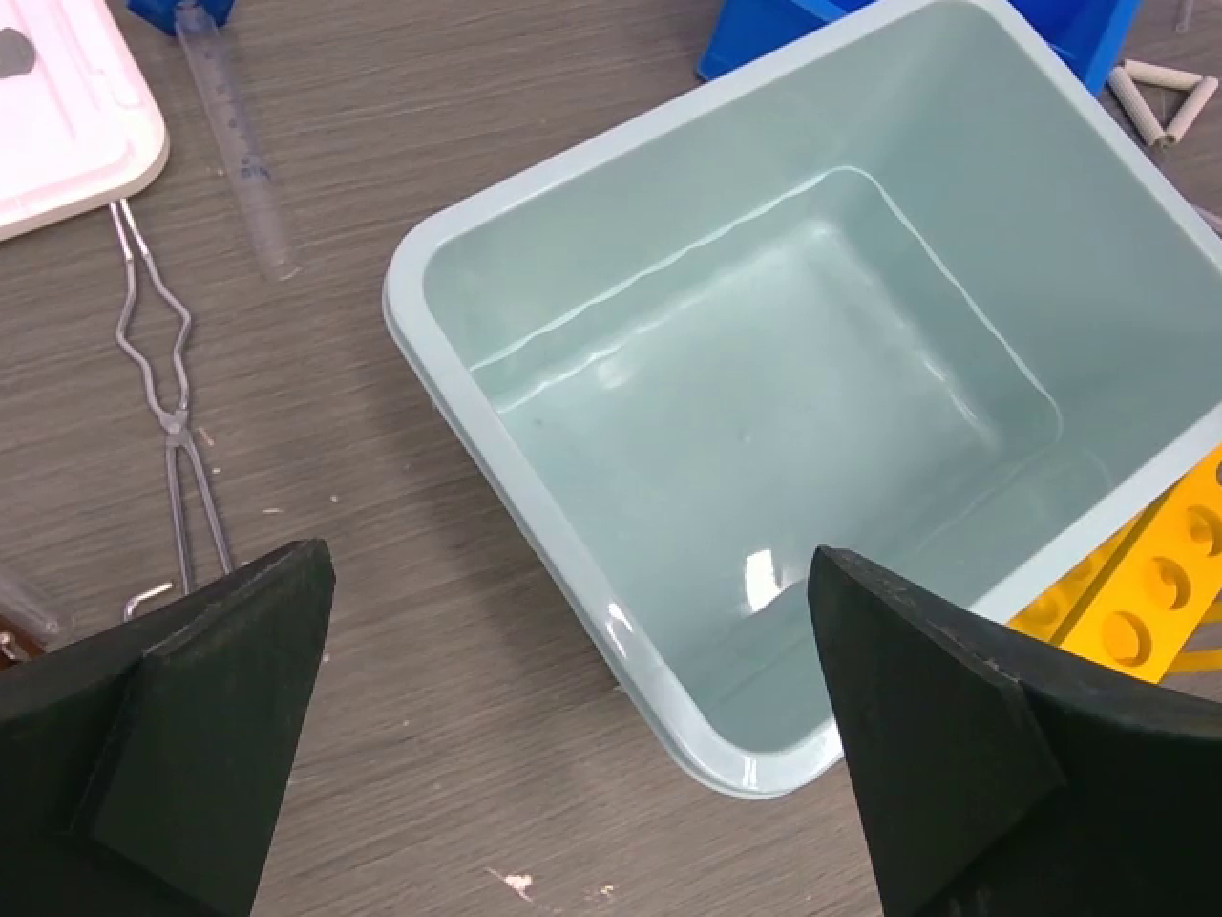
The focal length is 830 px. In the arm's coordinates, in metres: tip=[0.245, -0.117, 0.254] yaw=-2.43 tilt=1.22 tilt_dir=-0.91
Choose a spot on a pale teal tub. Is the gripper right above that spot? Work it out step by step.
Pale teal tub: pixel (854, 316)
Going straight down, the gripper lands at: (502, 677)
Gap right in the image ≈ 0.186 m
Gap up in the image ≈ 0.192 m
Image right, in the arm's axes = (cos(yaw), sin(yaw)) = (cos(-2.43), sin(-2.43)) = (-0.757, -0.653)
Image up, in the arm's axes = (-sin(yaw), cos(yaw)) = (0.653, -0.757)
Move = gap right × image right + gap up × image up = 0.186 × (-0.757, -0.653) + 0.192 × (0.653, -0.757) = (-0.015, -0.267) m
Goal = tip + move = (0.245, -0.117) + (-0.015, -0.267) = (0.230, -0.384) m
Distance to move = √((-0.015)² + (-0.267)²) = 0.267 m
Lined up (within 0.02 m)? 0.267 ≥ 0.02, so no
